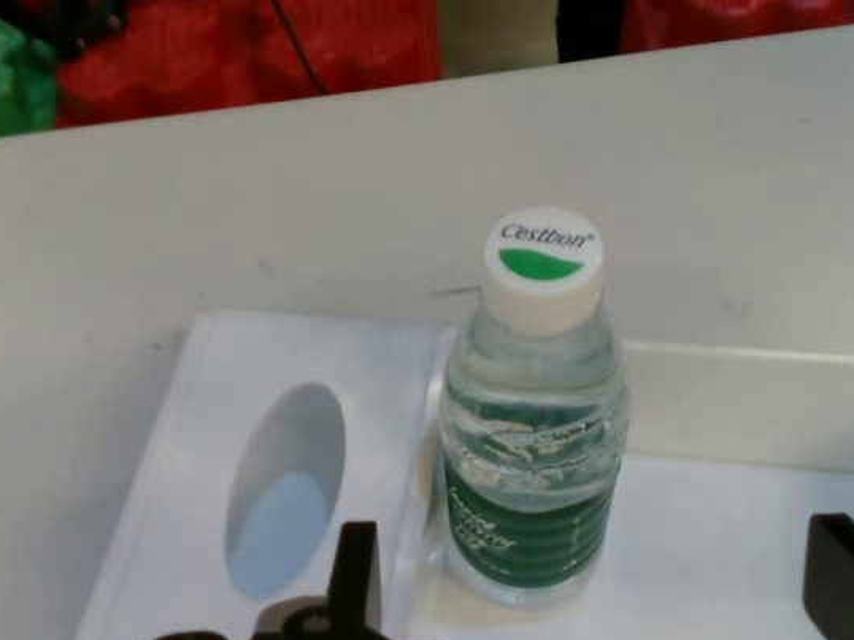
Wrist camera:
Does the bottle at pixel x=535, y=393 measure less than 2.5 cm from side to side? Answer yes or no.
No.
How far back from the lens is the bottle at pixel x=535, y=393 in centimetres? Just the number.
27.3
